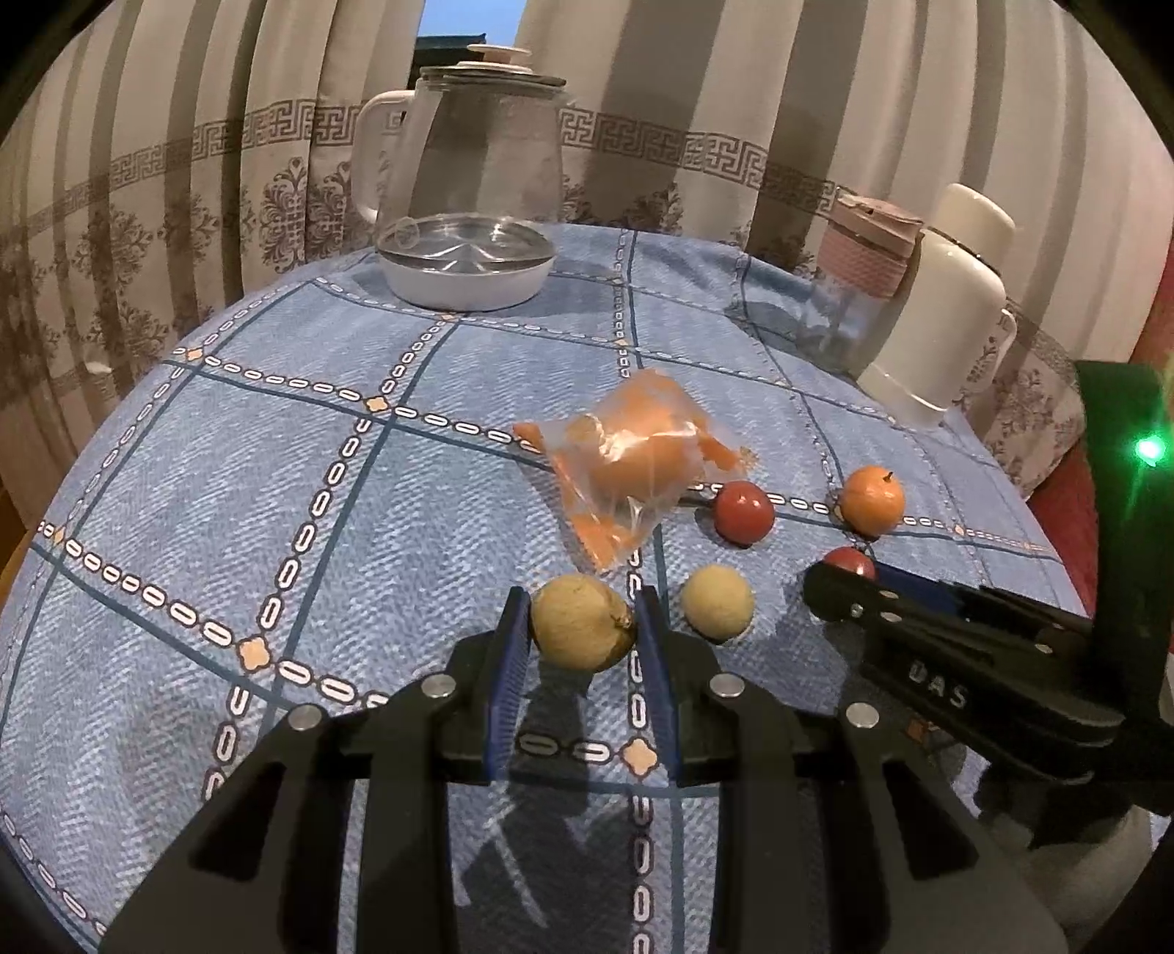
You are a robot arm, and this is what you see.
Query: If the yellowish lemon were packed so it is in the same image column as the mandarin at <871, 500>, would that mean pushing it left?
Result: no
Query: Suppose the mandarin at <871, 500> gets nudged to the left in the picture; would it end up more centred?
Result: yes
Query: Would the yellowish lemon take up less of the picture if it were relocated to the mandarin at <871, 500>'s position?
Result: yes
